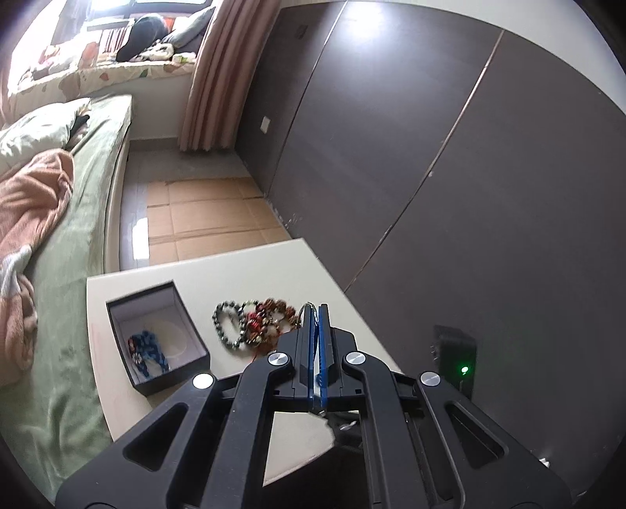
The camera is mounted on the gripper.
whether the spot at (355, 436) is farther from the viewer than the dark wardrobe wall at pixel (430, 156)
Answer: no
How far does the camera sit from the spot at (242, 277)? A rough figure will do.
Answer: 40 cm
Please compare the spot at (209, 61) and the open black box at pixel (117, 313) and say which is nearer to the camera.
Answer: the open black box at pixel (117, 313)
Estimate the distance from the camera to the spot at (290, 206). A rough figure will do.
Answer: 120 cm
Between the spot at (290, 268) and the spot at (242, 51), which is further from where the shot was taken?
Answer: the spot at (242, 51)
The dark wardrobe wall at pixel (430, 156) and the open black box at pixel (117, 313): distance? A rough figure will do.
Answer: 79 cm
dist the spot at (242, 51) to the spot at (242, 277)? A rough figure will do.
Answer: 153 cm
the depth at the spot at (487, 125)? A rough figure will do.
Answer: 44 cm
